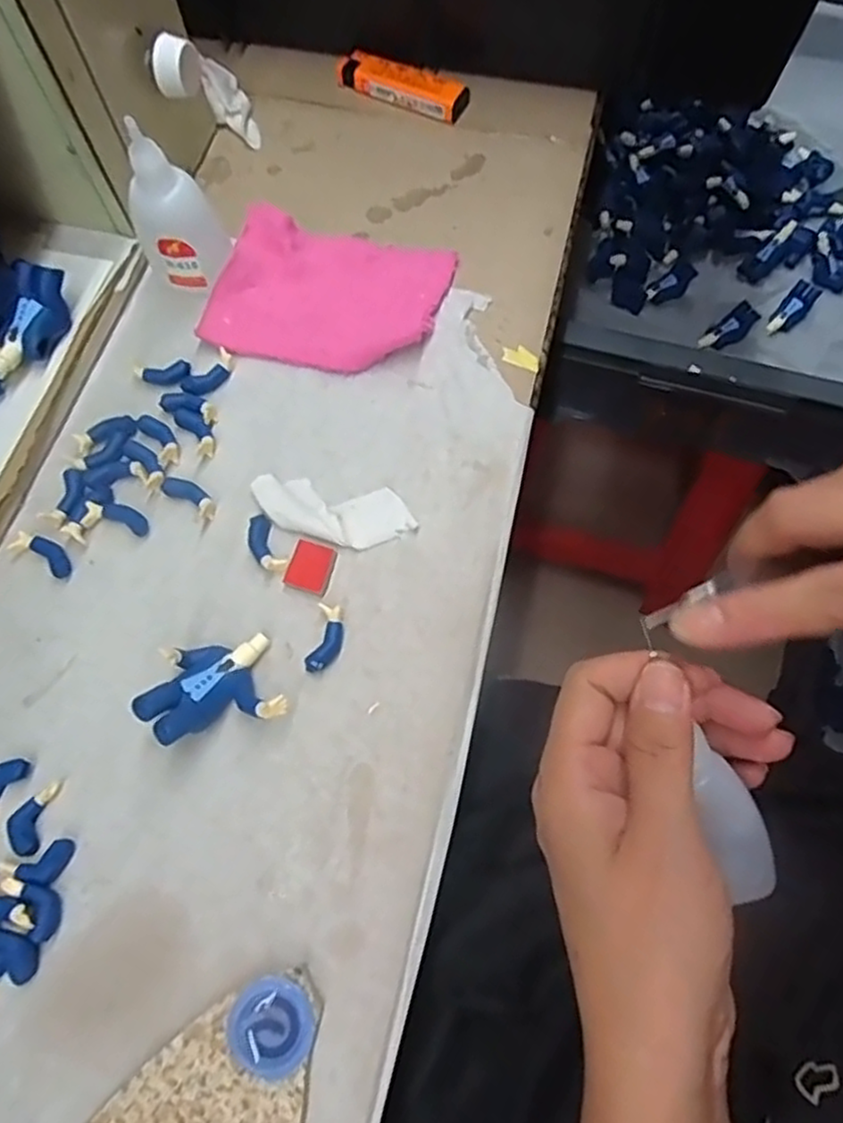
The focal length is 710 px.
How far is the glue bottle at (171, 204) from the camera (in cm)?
34.1
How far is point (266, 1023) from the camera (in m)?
0.242
